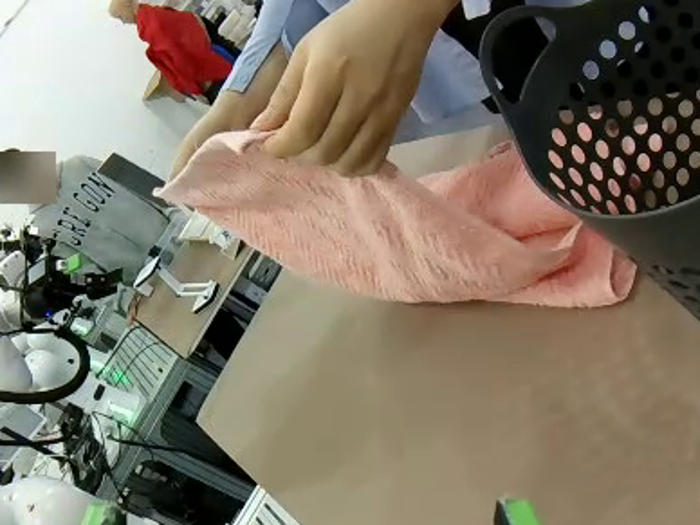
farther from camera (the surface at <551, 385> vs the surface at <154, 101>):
The surface at <154, 101>
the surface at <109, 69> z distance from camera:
432 cm
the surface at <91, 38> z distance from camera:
421 cm
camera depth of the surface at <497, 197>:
72 cm
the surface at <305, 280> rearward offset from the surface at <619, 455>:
66 cm
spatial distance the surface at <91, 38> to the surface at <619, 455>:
462 cm
